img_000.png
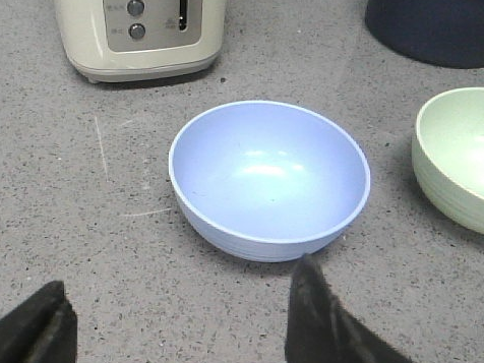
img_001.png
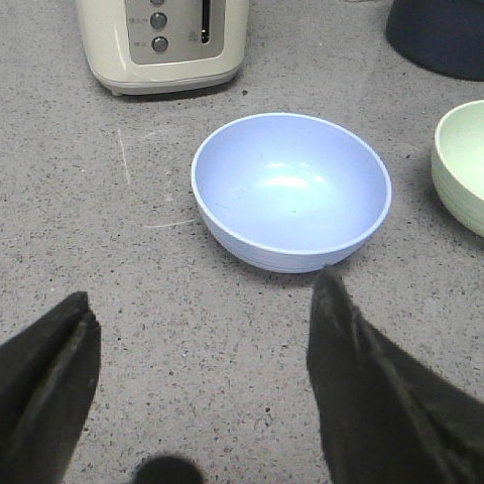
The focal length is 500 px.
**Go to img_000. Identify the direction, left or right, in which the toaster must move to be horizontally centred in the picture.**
Right.

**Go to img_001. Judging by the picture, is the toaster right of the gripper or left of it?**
Left.

